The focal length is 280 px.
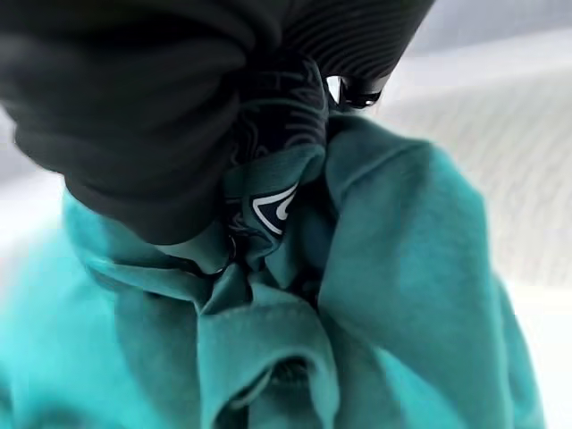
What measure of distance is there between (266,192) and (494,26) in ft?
1.056

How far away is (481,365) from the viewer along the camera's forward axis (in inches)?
2.48

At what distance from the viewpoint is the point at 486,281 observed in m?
0.068

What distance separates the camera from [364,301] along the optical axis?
0.072m

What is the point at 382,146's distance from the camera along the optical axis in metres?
0.080

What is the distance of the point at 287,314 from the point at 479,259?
5.0cm

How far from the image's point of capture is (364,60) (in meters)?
0.079

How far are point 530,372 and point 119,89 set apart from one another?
0.380ft

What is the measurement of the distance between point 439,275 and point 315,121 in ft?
0.167

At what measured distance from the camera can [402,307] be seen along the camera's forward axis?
0.069 meters

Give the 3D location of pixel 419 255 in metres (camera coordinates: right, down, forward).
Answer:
(0.037, 0.007, 0.071)

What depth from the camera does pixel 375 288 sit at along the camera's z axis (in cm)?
7.2

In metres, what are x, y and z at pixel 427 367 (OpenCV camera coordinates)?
(0.035, 0.032, 0.065)

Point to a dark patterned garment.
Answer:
(277, 134)

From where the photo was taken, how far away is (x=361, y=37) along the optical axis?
0.071 metres
